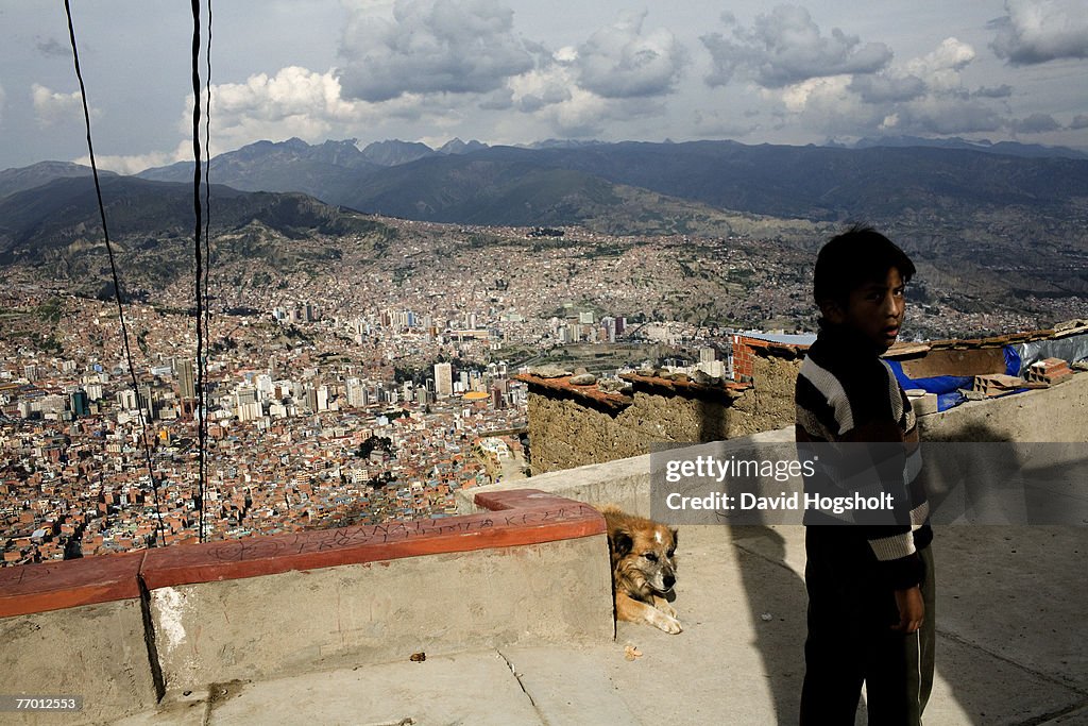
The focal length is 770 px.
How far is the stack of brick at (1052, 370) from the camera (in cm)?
649.2
